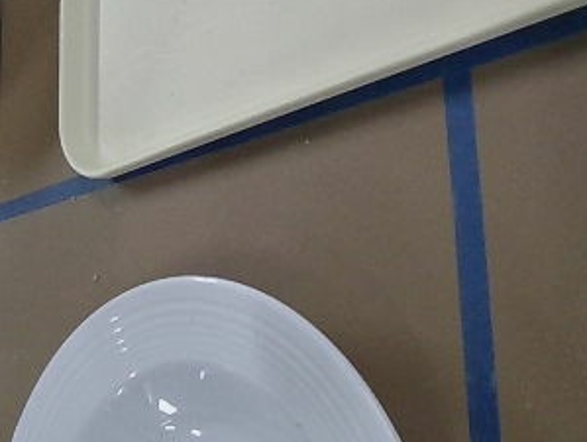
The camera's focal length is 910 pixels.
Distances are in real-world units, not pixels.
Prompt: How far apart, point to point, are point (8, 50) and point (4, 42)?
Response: Approximately 0.3 inches.

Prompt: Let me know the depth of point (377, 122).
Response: Approximately 12.4 inches.

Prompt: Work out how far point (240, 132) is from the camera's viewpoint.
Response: Approximately 14.1 inches.

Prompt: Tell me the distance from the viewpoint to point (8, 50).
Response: Approximately 19.4 inches.

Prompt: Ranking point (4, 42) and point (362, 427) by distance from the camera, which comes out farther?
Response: Point (4, 42).

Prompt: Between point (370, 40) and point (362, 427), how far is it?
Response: Approximately 5.3 inches.

